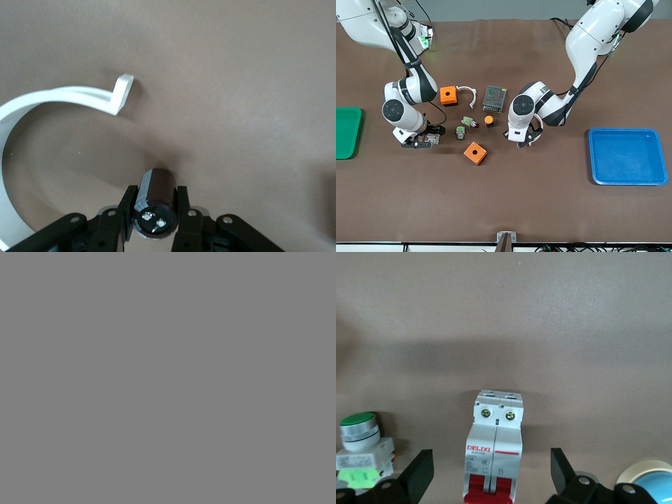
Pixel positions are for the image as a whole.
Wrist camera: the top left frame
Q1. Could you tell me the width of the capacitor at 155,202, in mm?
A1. About 26mm.

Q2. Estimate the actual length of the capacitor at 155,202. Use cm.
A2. 5.1cm or so.

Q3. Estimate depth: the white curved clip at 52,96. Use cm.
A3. Somewhere near 13.5cm.

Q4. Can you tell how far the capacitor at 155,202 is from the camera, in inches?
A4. It's about 4.8in away.

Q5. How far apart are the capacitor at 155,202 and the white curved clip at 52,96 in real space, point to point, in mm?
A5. That's roughly 96mm.

